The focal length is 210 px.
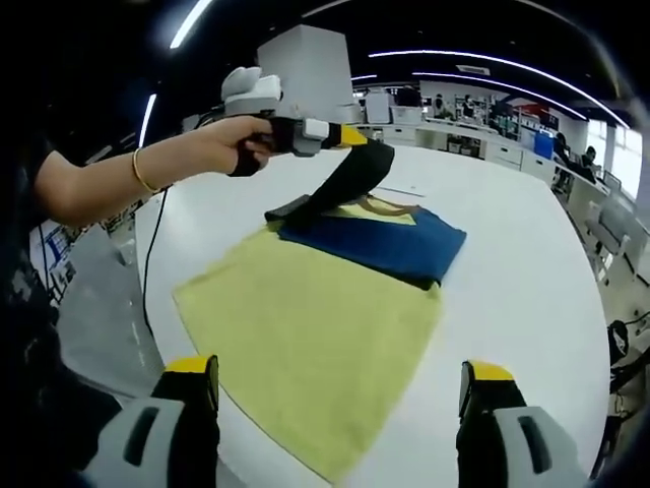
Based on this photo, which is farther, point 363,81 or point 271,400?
point 363,81

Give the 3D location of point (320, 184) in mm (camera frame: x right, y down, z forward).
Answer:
(-42, -217, 580)

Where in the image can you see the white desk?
[528, 275]

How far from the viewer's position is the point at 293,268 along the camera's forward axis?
308 millimetres

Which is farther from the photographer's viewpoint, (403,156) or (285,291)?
(403,156)

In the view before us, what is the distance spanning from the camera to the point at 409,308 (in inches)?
8.93

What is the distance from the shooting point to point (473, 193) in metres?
0.446

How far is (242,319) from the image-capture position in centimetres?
24.9

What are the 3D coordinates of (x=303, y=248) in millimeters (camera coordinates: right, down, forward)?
(-51, -20, 340)

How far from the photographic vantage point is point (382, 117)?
6.607ft

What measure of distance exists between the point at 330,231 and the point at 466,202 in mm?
322

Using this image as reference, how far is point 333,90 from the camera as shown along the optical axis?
8.110 feet

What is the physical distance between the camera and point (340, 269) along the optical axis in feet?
0.956

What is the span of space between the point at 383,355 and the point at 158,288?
0.434 meters

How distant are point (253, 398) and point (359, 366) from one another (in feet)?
0.365

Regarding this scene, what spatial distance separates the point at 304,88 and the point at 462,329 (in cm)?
325.8

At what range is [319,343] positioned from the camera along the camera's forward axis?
8.40 inches

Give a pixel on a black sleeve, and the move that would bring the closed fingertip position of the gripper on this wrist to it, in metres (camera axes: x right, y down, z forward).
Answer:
(345, 183), offset (0.005, -0.172, 0.181)

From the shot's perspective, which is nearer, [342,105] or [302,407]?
[302,407]

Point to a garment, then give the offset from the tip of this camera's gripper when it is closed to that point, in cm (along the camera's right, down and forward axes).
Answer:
(350,244), offset (1.3, -8.1, 20.2)
